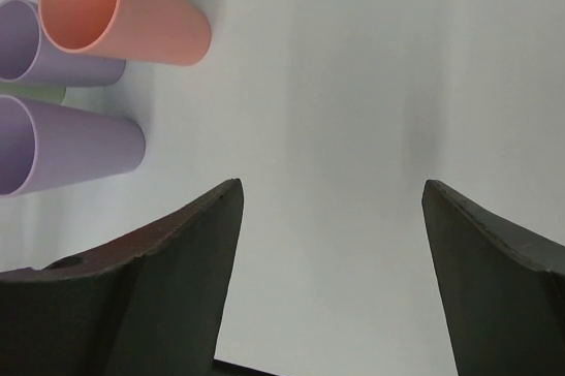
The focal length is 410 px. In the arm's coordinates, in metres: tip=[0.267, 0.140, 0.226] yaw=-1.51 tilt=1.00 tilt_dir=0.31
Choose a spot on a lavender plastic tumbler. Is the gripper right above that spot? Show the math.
Lavender plastic tumbler: pixel (54, 146)
Spot straight below the gripper: (422, 178)
Gap right in the image: about -0.281 m
Gap up in the image: about 0.028 m
Image right, in the arm's axes = (cos(yaw), sin(yaw)) = (cos(-1.51), sin(-1.51)) = (0.061, -0.998)
Image up, in the arm's axes = (-sin(yaw), cos(yaw)) = (0.998, 0.061)
Move = gap right * image right + gap up * image up = -0.281 * (0.061, -0.998) + 0.028 * (0.998, 0.061) = (0.011, 0.282) m
Target = tip + move = (0.267, 0.140) + (0.011, 0.282) = (0.278, 0.422) m
Length of the move = sqrt(0.011^2 + 0.282^2) = 0.282 m
Lined up (within 0.02 m)? 0.282 >= 0.02, so no
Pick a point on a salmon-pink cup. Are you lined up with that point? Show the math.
Salmon-pink cup: pixel (101, 8)
Spot straight below the gripper: (422, 178)
Gap right in the image: about -0.266 m
Gap up in the image: about 0.152 m
Image right, in the arm's axes = (cos(yaw), sin(yaw)) = (cos(-1.51), sin(-1.51)) = (0.061, -0.998)
Image up, in the arm's axes = (-sin(yaw), cos(yaw)) = (0.998, 0.061)
Move = gap right * image right + gap up * image up = -0.266 * (0.061, -0.998) + 0.152 * (0.998, 0.061) = (0.135, 0.275) m
Target = tip + move = (0.267, 0.140) + (0.135, 0.275) = (0.402, 0.415) m
Length of the move = sqrt(0.135^2 + 0.275^2) = 0.306 m
Lined up (within 0.02 m)? 0.306 >= 0.02, so no
